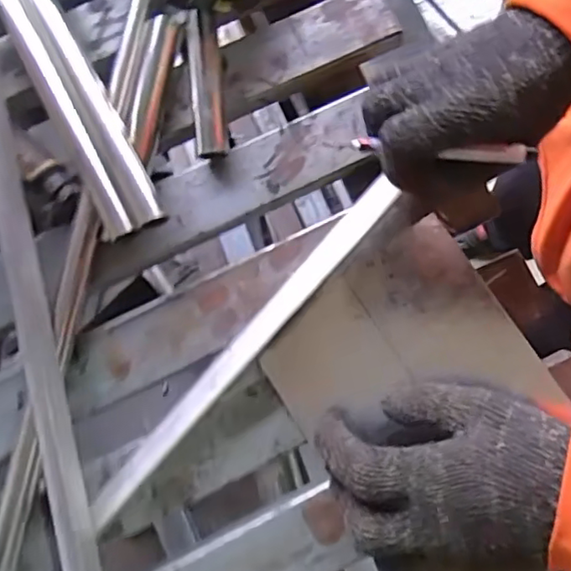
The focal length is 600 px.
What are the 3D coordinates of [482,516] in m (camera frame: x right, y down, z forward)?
(0.102, 0.115, 0.319)

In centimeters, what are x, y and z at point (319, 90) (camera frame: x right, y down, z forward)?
(2.6, -15.2, 44.6)

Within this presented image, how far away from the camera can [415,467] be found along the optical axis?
1.090 ft

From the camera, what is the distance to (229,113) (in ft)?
1.453

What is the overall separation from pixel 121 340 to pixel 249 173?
13.8 centimetres

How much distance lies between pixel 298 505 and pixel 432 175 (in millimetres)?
224

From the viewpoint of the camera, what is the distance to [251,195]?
0.423 meters

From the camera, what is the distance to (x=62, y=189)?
0.421 metres

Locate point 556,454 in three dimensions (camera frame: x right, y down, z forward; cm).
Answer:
(14.5, 8.9, 32.0)

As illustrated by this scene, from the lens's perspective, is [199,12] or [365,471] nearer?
[365,471]

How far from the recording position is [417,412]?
36.9cm

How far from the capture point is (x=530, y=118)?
12.43 inches

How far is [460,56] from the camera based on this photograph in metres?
0.314

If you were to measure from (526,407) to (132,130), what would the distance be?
0.312m

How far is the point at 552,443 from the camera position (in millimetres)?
324

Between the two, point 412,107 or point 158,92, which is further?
point 158,92

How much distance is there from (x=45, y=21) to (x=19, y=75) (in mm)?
44

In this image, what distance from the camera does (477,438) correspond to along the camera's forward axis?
1.093 ft

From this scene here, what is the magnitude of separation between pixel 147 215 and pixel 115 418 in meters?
0.138

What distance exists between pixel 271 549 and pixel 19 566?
150mm

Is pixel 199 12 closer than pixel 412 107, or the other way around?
pixel 412 107
